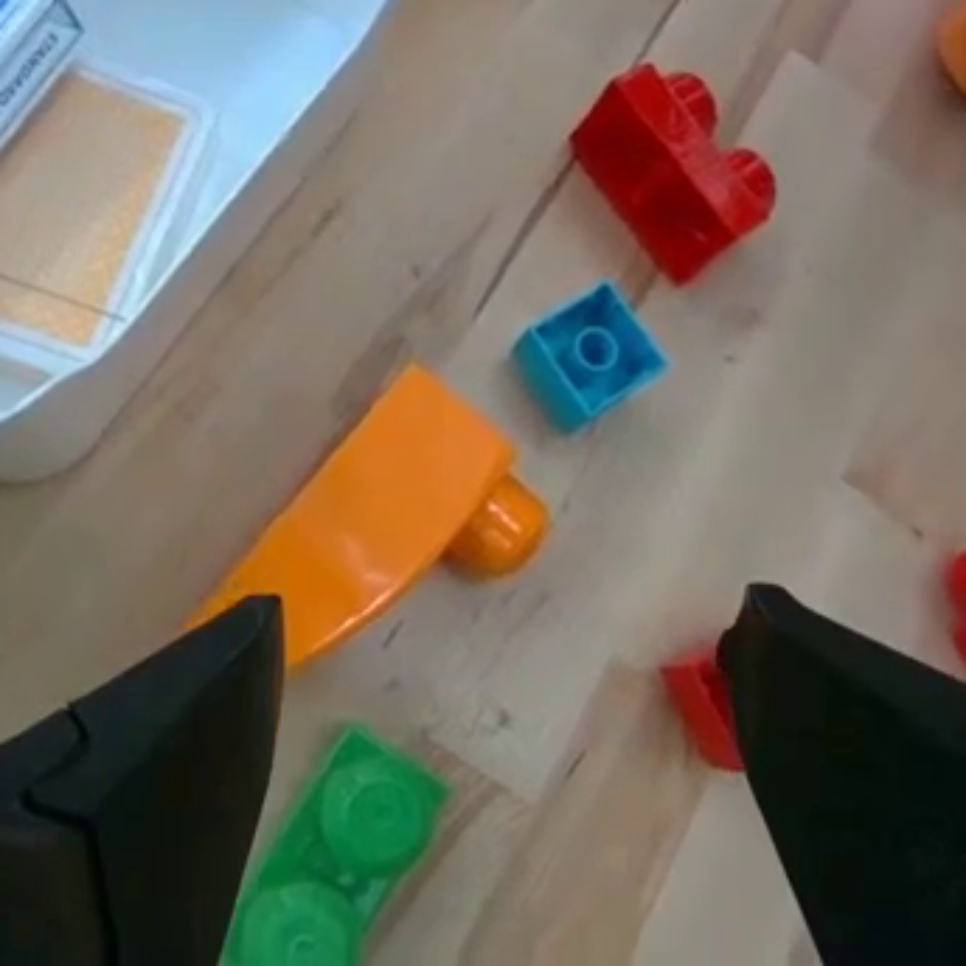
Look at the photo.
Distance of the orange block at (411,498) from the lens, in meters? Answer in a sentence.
The orange block at (411,498) lies at roughly 0.234 meters from the camera.
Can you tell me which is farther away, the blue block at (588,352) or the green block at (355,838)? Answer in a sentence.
Looking at the blue block at (588,352) and the green block at (355,838), the one further back is the blue block.
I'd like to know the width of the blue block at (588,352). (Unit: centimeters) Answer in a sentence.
The real-world width of the blue block at (588,352) is close to 3.8 centimeters.
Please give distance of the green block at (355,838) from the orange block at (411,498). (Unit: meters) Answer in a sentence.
From the green block at (355,838) to the orange block at (411,498) it is 0.082 meters.
